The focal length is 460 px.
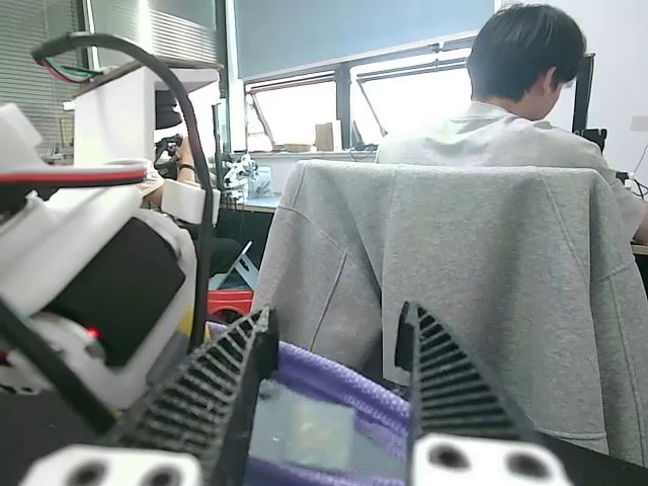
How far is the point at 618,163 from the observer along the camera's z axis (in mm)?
1972

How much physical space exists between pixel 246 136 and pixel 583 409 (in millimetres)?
3353

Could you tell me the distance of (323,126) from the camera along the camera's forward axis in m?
3.081

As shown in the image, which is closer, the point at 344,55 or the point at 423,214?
the point at 423,214

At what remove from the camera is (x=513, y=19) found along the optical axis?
2.723 ft

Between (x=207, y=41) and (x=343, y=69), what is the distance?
3.755 ft

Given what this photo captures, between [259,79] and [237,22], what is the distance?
0.484m

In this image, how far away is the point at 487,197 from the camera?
0.631 metres

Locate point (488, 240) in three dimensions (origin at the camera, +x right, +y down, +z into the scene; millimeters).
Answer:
(235, 4, 636)

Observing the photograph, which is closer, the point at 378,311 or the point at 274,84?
the point at 378,311

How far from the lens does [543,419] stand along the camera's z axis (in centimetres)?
60.2

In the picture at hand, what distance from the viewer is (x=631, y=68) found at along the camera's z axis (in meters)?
1.896

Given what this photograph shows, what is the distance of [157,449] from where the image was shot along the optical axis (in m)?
0.080

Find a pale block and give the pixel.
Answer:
[305, 430]

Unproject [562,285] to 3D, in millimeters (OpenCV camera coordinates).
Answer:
(315, 62, 596)

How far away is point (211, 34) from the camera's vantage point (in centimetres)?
344.8

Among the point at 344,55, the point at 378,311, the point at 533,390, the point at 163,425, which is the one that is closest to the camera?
the point at 163,425

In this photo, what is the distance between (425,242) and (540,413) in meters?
0.269
